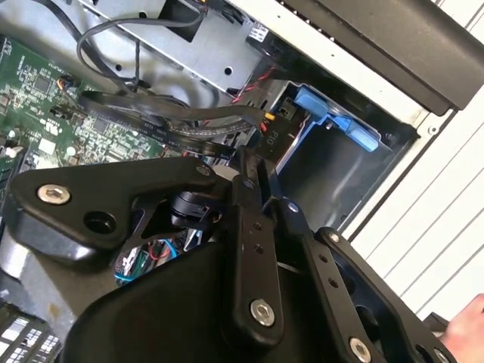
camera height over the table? ~30.1 cm.
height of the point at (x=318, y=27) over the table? ~16.2 cm.
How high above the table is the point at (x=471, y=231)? ~0.0 cm.
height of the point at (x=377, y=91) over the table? ~16.4 cm.
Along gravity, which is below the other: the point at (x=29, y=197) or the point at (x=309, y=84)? The point at (x=309, y=84).
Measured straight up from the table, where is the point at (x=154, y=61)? ~0.0 cm.
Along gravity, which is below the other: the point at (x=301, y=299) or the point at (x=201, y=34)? The point at (x=201, y=34).
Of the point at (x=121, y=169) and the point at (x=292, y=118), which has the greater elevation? The point at (x=121, y=169).
